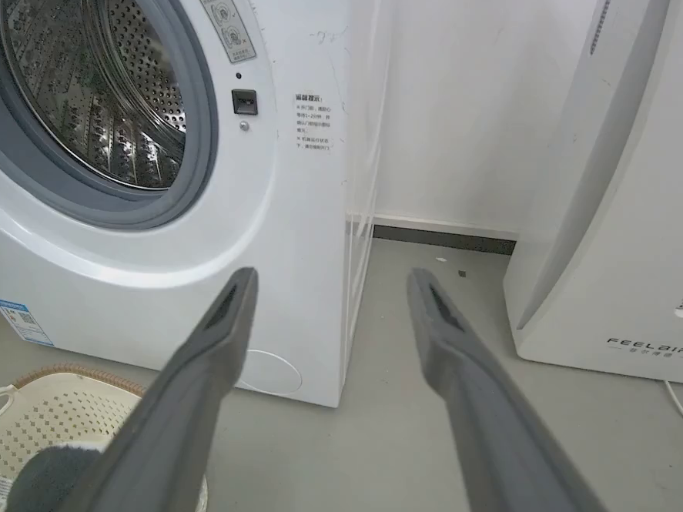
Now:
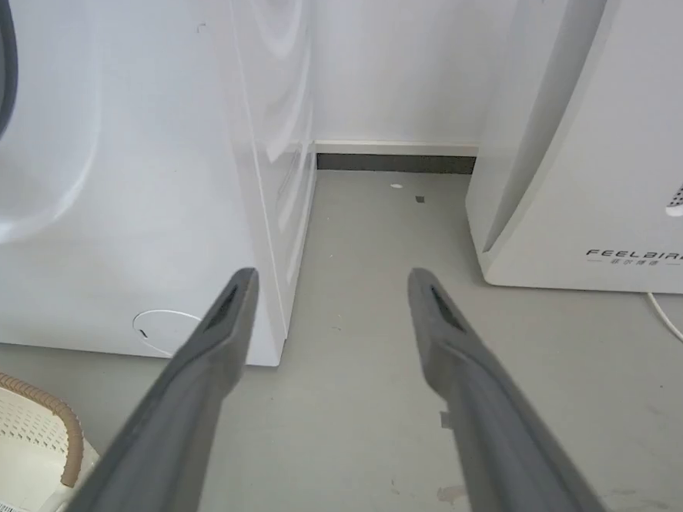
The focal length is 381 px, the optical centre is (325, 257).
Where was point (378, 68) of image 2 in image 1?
[435, 163]
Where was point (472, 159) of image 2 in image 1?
[512, 243]
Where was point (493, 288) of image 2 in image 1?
[524, 362]
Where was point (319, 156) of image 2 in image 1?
[376, 227]
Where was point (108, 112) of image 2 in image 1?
[271, 218]
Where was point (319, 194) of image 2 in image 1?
[371, 260]
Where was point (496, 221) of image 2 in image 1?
[530, 304]
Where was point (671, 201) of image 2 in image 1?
[680, 304]
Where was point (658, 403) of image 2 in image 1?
[667, 479]
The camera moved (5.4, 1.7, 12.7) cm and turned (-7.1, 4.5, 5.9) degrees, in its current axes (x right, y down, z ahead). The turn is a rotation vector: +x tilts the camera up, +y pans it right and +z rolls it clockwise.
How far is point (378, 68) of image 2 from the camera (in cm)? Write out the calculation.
Match in image 1: (435, 163)
Lens distortion: small
With the camera's turn undone = (435, 163) rotated by (7.1, -4.5, -5.9) degrees = (394, 104)
Disparity in y = 104 − 68 = 36 px
Pixels from centre = 104 − 257 = -153 px
Depth = (focal length × move down − pixels from centre × move ahead) ÷ disparity = (381 × 1.7 − (-153) × 12.7) ÷ 36 = (647.7 − (-1943.1)) ÷ 36 = 2590.8 ÷ 36 = 72.0 cm
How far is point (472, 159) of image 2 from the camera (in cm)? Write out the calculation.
Match in image 1: (512, 243)
Lens distortion: small
With the camera's turn undone = (512, 243) rotated by (7.1, -4.5, -5.9) degrees = (474, 179)
Disparity in y = 179 − 159 = 20 px
Pixels from centre = 179 − 257 = -78 px
Depth = (focal length × move down − pixels from centre × move ahead) ÷ disparity = (381 × 1.7 − (-78) × 12.7) ÷ 20 = (647.7 − (-990.6)) ÷ 20 = 1638.3 ÷ 20 = 81.9 cm
